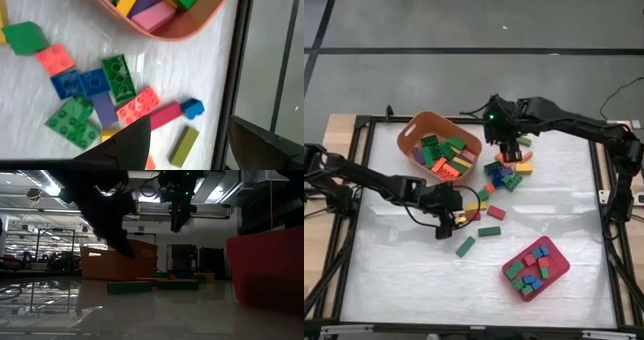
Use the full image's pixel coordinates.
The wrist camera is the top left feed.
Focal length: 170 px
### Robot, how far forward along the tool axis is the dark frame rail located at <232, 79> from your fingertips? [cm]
21.4 cm.

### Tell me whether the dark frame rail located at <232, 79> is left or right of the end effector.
Right.

